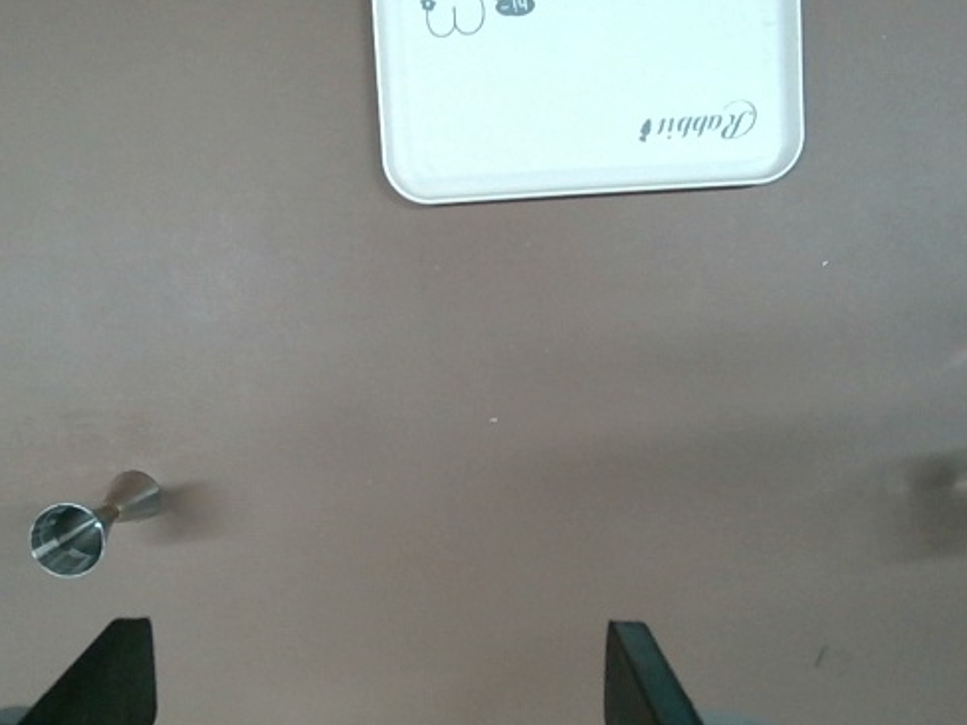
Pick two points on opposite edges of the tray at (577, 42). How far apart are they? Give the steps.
Real size ≈ 31.0 cm
Opposite edges: (376, 49), (799, 38)
Size in pixels = √((799 - 376)² + (49 - 38)²) = 423 px
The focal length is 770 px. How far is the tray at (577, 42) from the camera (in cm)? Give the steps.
Depth = focal length · real size / size in pixels = 770 · 31.0 / 423 = 56.4 cm
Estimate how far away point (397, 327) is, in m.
0.58
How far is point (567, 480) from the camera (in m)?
0.59
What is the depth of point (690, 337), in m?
0.58
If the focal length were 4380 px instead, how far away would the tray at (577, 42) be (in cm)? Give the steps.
Depth = focal length · real size / size in pixels = 4380 · 31.0 / 423 = 321.0 cm
